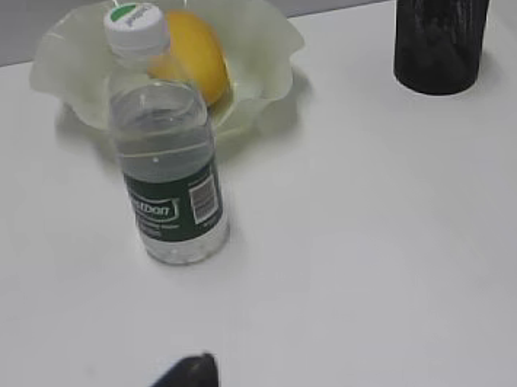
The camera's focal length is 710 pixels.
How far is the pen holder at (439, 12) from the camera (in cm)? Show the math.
True span ≈ 7.3 cm
Opposite edges: (397, 20), (484, 22)
Apparent span = √((484 − 397)² + (22 − 20)²) = 87 px
Depth = focal length × true span ÷ apparent span = 710 × 7.3 ÷ 87 = 59.6 cm
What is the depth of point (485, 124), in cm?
60.4
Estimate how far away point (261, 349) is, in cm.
43.7
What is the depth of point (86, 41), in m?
0.608
